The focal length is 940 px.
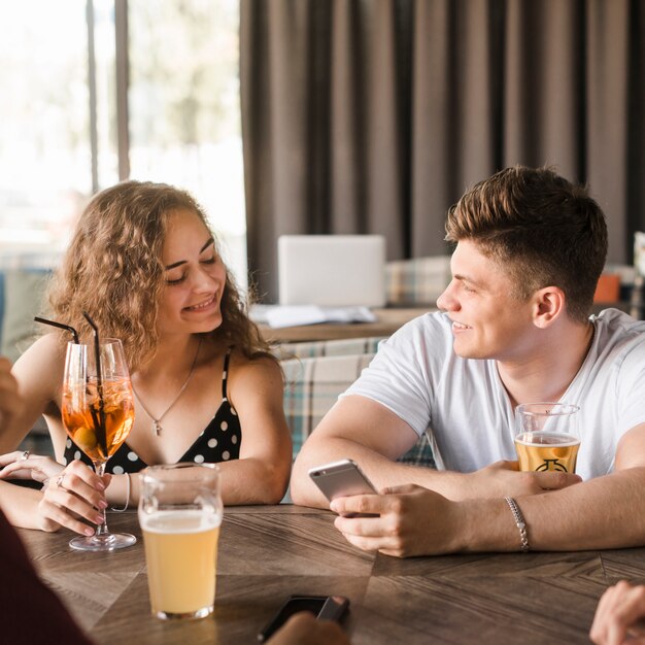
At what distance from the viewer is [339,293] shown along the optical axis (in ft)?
12.1

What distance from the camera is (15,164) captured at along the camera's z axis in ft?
16.9

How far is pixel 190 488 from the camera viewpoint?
104 centimetres

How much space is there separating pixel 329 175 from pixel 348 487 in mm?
3572

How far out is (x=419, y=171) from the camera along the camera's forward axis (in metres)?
4.54

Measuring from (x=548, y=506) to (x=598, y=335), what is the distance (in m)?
0.58

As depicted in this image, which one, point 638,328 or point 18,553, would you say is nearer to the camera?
point 18,553

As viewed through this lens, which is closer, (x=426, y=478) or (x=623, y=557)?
(x=623, y=557)

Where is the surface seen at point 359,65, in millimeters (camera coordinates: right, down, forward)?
(178, -1251, 4551)

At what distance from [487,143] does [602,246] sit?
9.14 feet

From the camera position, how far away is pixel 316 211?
4.69m

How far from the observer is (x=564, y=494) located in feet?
4.33

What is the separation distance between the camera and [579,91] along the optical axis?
14.7 ft

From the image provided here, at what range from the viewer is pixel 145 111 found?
489 cm

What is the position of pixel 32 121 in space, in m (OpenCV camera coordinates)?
(-1.59, -1.10, 5.12)

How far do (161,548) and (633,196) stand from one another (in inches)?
157

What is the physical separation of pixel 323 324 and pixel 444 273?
1115 millimetres

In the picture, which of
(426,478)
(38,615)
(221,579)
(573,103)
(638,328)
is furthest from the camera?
(573,103)

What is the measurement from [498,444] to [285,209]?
2.98 meters

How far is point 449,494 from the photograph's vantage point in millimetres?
1424

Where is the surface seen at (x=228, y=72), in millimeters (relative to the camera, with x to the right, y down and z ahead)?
(-483, -1281, 4797)

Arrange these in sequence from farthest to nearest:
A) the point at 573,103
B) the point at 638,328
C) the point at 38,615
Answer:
the point at 573,103
the point at 638,328
the point at 38,615

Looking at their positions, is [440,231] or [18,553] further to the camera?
[440,231]
